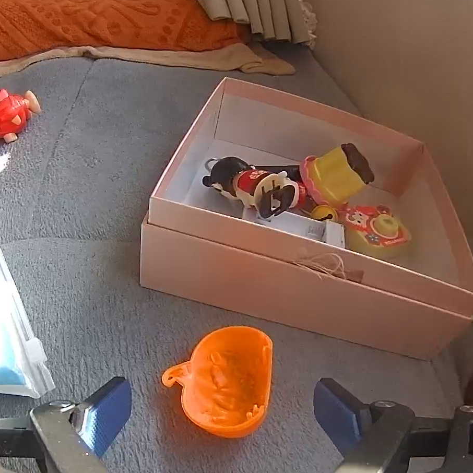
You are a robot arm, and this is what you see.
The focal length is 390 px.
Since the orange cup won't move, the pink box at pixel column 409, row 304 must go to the left in the image to meet it.
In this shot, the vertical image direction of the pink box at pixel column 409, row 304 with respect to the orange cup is up.
